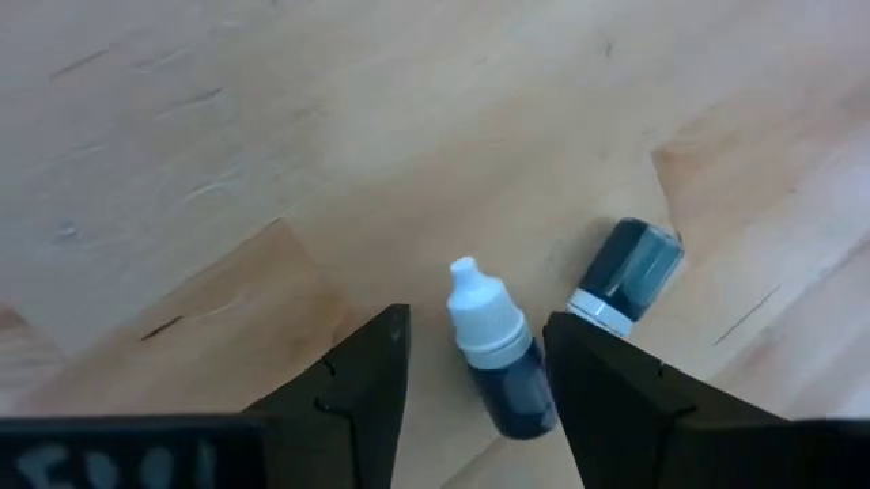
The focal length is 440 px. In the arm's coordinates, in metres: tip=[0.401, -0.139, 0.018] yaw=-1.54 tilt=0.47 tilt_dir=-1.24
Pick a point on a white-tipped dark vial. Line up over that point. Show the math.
White-tipped dark vial: at (496, 360)
Spot straight below the gripper: (479, 326)
Gap right in the picture ≈ -0.001 m
Gap up in the picture ≈ -0.005 m
Picture right, in the arm's axes = (cos(yaw), sin(yaw)) = (cos(-1.54), sin(-1.54)) = (0.031, -1.000)
Picture up, in the arm's axes = (-sin(yaw), cos(yaw)) = (1.000, 0.031)
Move = gap right × picture right + gap up × picture up = -0.001 × (0.031, -1.000) + (-0.005) × (1.000, 0.031) = (-0.005, 0.001) m
New position = tip + move = (0.401, -0.139) + (-0.005, 0.001) = (0.396, -0.138) m
Distance to move = √((-0.005)² + 0.001²) = 0.005 m
Lined up to begin with (within 0.02 m)? 0.005 < 0.02, so yes
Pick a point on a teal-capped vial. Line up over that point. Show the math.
Teal-capped vial: at (625, 272)
Spot straight below the gripper: (479, 326)
Gap right in the picture ≈ 0.037 m
Gap up in the picture ≈ 0.012 m
Picture right, in the arm's axes = (cos(yaw), sin(yaw)) = (cos(-1.54), sin(-1.54)) = (0.031, -1.000)
Picture up, in the arm's axes = (-sin(yaw), cos(yaw)) = (1.000, 0.031)
Move = gap right × picture right + gap up × picture up = 0.037 × (0.031, -1.000) + 0.012 × (1.000, 0.031) = (0.013, -0.037) m
New position = tip + move = (0.401, -0.139) + (0.013, -0.037) = (0.414, -0.176) m
Distance to move = √(0.013² + (-0.037)²) = 0.039 m
Lined up to begin with (within 0.02 m)? 0.039 ≥ 0.02, so no
